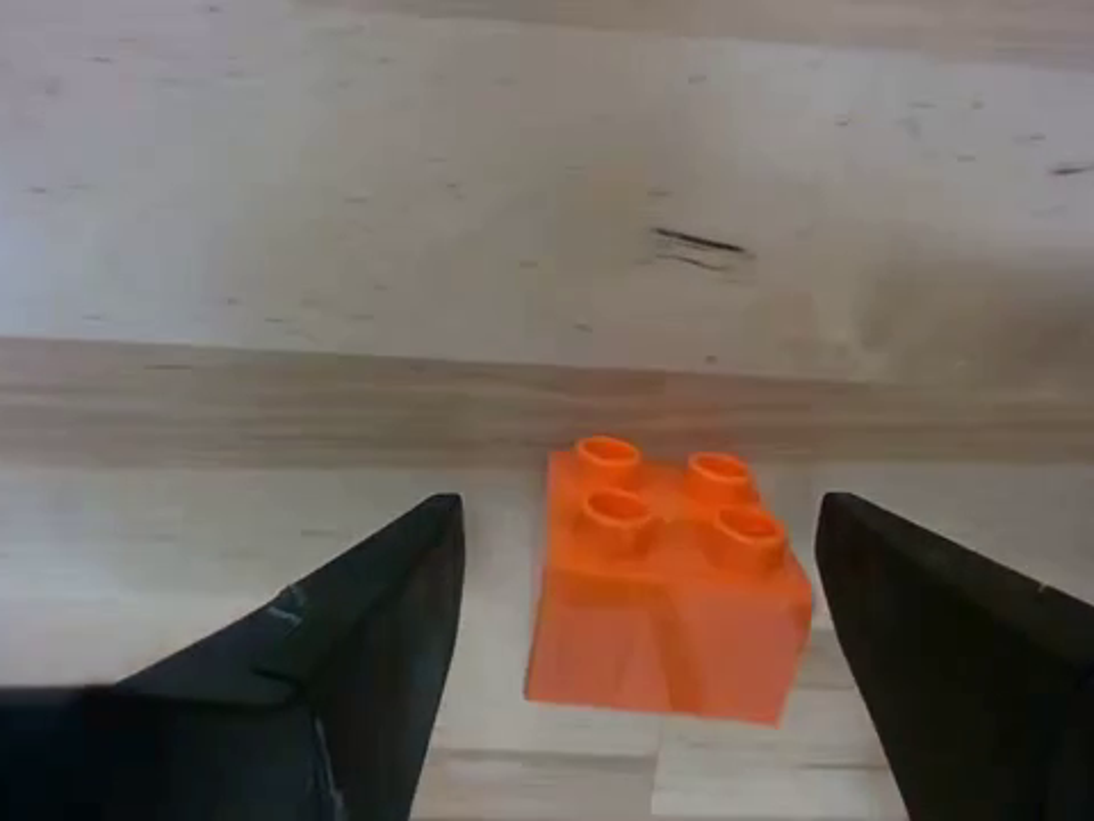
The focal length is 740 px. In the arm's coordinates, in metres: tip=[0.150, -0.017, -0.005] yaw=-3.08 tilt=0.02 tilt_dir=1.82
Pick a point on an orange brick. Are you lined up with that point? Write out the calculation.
Orange brick: at (671, 580)
Where the gripper would land: (662, 534)
Offset right in the image ≈ -0.001 m
Offset up in the image ≈ 0.009 m, after correcting for the viewing angle (in raw pixels, the point is below the landing spot)
Image right, in the arm's axes = (cos(yaw), sin(yaw)) = (cos(-3.08), sin(-3.08)) = (-0.998, -0.062)
Image up, in the arm's axes = (-sin(yaw), cos(yaw)) = (0.062, -0.998)
Move = offset right * image right + offset up * image up = -0.001 * (-0.998, -0.062) + 0.009 * (0.062, -0.998) = (0.002, -0.009) m
Target = tip + move = (0.150, -0.017) + (0.002, -0.009) = (0.152, -0.026) m
Length of the move = sqrt(0.002^2 + (-0.009)^2) = 0.009 m
Lined up (within 0.02 m)? 0.009 < 0.02, so yes
